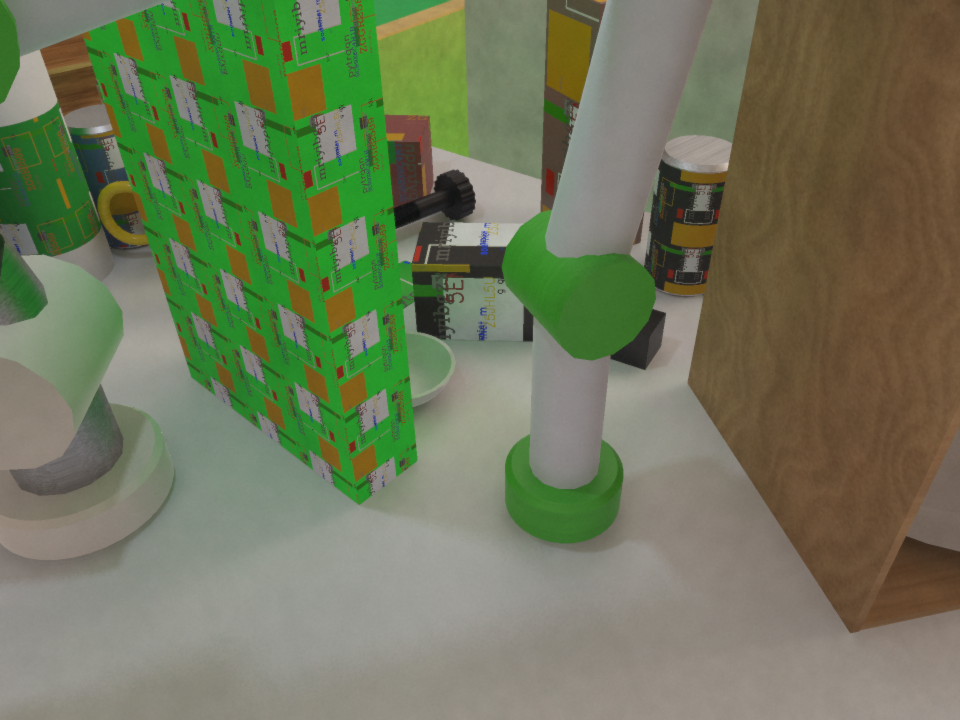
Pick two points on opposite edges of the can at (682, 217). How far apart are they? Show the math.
Real size ≈ 13.1 cm
Endpoints: (668, 294), (698, 135)
Size in the image = √((698 − 668)² + (294 − 135)²) = 162 px
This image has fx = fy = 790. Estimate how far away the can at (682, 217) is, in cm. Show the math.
Distance = focal length × real size ÷ size in the image = 790 × 13.1 ÷ 162 = 63.9 cm
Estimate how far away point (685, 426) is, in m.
0.556
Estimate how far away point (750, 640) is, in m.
0.425
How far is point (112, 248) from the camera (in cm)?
76.8
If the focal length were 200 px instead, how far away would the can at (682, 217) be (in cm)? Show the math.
Distance = focal length × real size ÷ size in the image = 200 × 13.1 ÷ 162 = 16.2 cm
